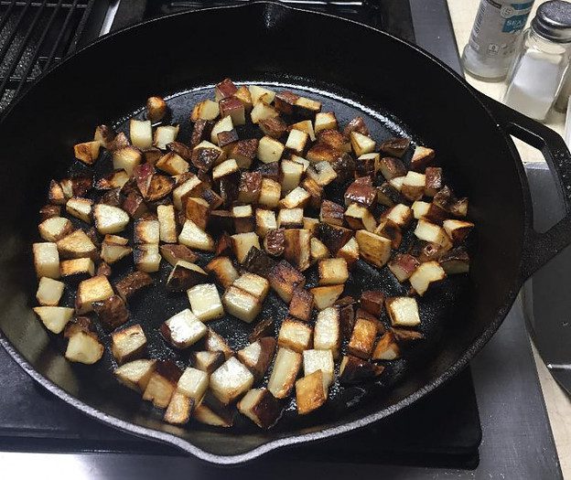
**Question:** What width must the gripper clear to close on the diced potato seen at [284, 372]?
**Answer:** 1.5 centimeters

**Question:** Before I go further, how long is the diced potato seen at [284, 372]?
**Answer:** 3.0 centimeters

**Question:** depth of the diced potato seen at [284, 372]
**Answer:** 51.7 centimeters

